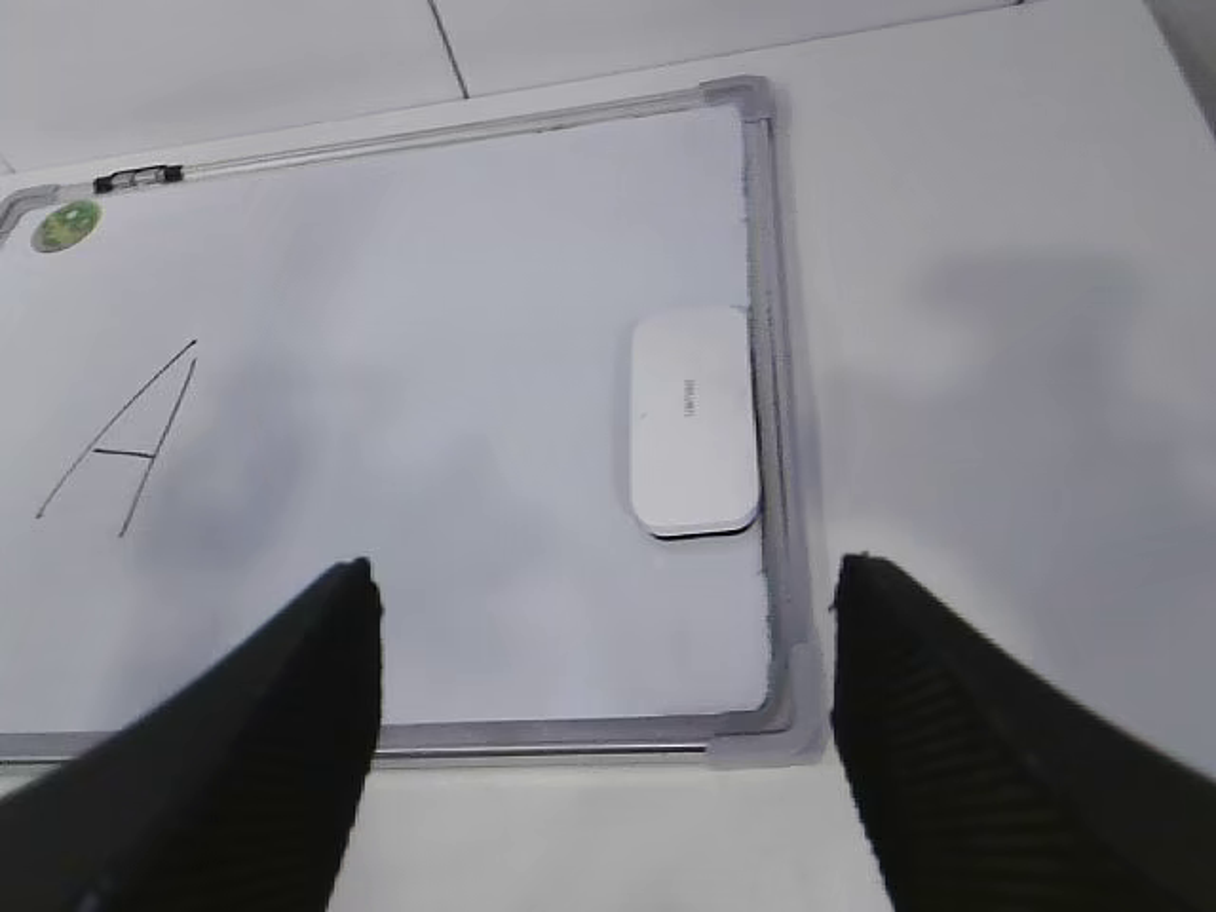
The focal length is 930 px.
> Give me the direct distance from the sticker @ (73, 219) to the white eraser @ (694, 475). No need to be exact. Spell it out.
fifty-six centimetres
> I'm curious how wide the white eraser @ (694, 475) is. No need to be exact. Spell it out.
six centimetres
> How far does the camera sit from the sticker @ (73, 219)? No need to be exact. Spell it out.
seventy-two centimetres
